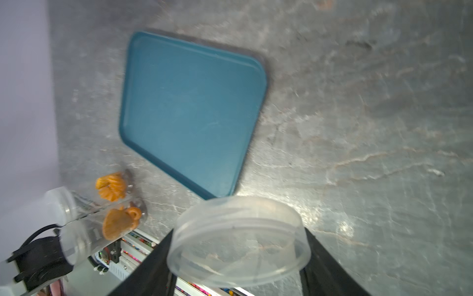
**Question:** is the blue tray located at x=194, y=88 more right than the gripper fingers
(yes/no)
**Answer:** no

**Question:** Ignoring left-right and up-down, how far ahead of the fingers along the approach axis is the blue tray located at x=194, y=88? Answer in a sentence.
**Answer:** Along where the gripper points, the separation between its tips and the blue tray located at x=194, y=88 is 9.0 in.

